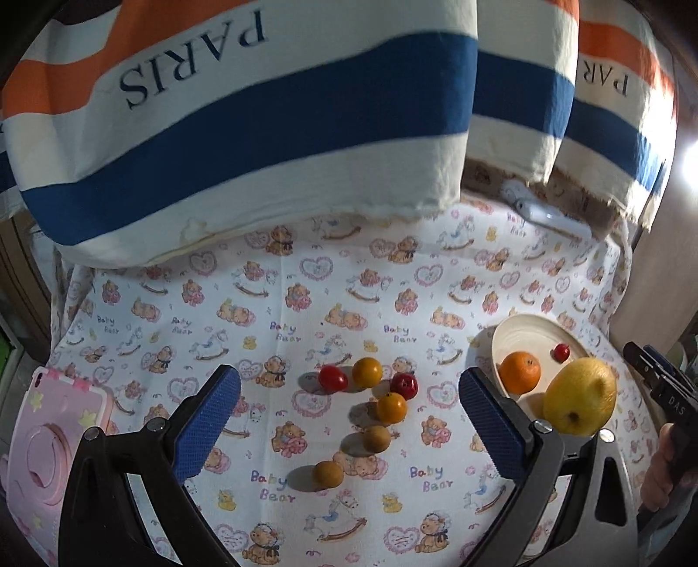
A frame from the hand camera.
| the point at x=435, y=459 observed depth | 19 cm |
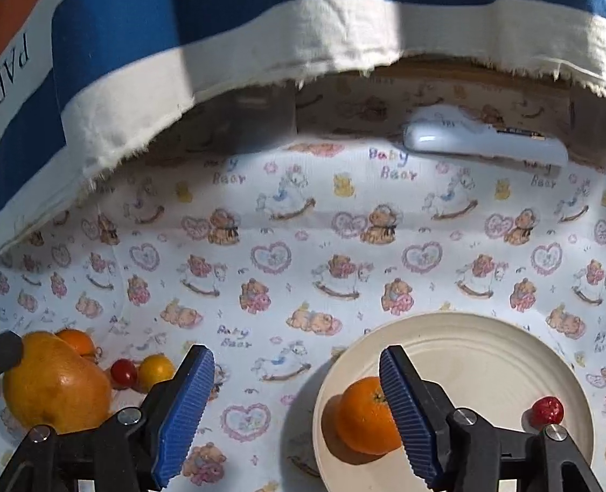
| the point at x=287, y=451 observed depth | 18 cm |
